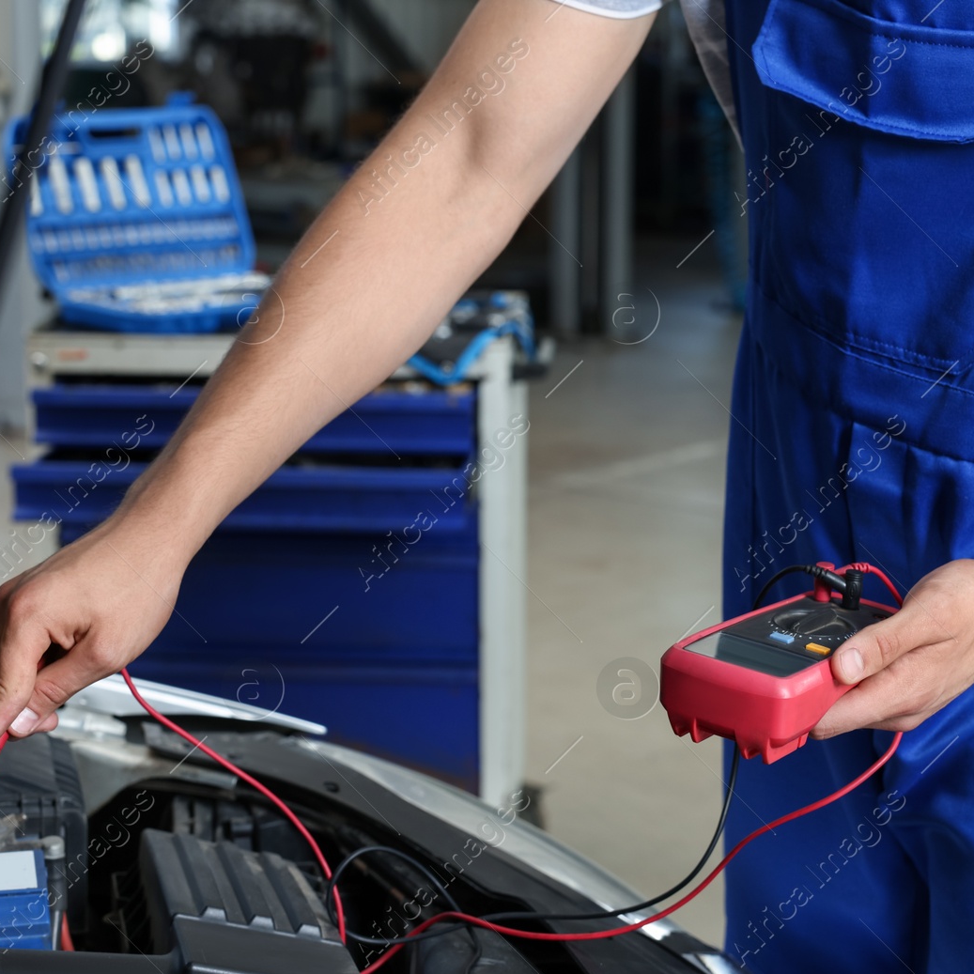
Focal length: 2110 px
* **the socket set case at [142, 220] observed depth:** 2.58 m.
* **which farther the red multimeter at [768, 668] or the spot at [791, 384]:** The spot at [791, 384].
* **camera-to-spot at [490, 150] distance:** 1.38 m.
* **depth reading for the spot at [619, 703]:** 3.09 m.
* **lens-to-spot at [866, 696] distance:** 1.16 m.
